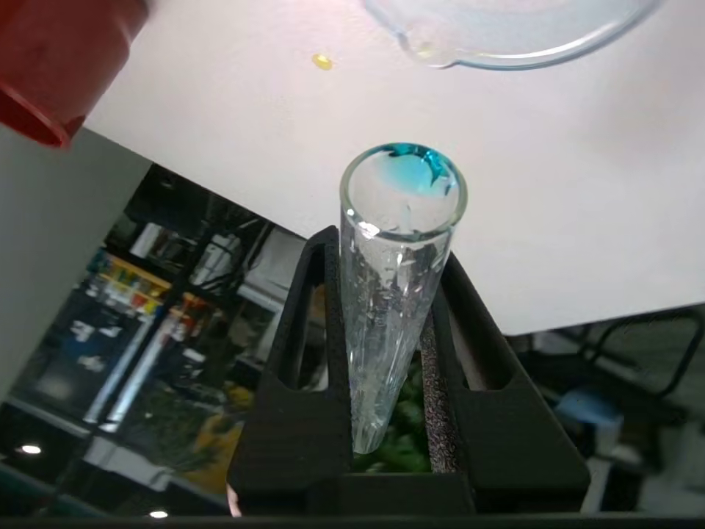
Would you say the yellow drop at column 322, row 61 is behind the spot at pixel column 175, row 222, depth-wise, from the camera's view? no
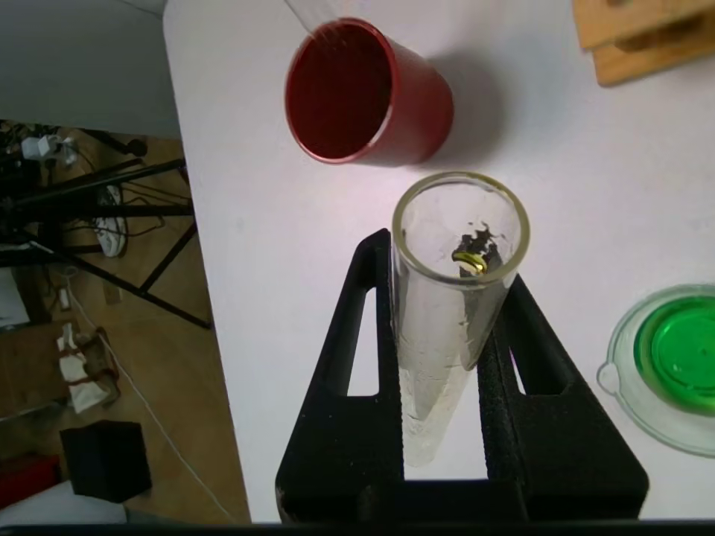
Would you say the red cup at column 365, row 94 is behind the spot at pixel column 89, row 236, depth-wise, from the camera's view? no
